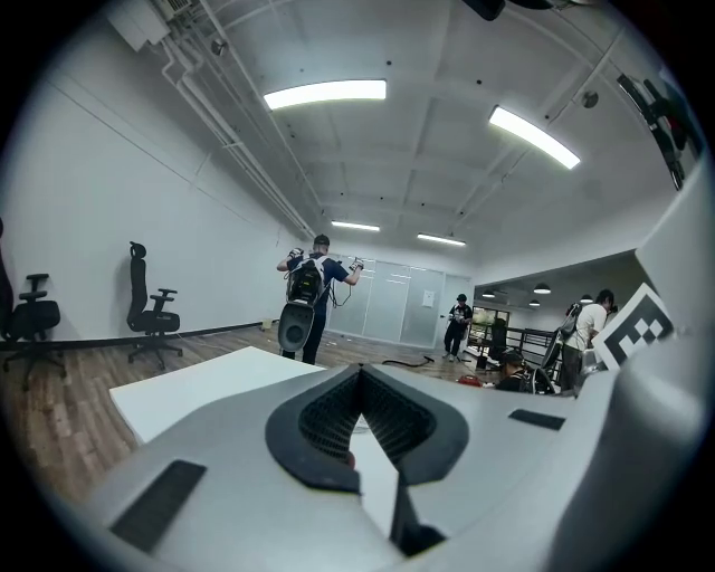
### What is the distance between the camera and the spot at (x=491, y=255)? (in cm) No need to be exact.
Roughly 395 cm from the viewpoint.

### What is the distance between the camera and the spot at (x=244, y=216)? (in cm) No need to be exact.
Roughly 263 cm from the viewpoint.

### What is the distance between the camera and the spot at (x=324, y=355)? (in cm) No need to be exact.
Roughly 270 cm from the viewpoint.

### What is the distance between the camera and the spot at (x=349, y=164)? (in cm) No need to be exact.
Roughly 304 cm from the viewpoint.

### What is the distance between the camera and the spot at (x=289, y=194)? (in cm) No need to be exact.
Roughly 357 cm from the viewpoint.

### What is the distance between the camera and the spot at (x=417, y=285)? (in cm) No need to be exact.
Roughly 468 cm from the viewpoint.

